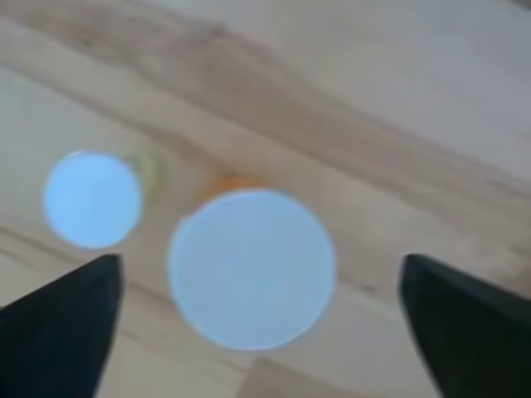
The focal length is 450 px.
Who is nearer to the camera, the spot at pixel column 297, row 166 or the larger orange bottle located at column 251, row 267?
larger orange bottle located at column 251, row 267
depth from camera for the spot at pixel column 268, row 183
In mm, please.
182
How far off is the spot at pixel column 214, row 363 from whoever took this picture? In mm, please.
193
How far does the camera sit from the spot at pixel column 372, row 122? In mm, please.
182
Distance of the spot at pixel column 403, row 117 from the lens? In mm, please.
183
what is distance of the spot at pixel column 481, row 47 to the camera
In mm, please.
182
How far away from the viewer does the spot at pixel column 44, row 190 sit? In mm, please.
171
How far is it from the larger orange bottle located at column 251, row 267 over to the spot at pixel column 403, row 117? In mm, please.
101
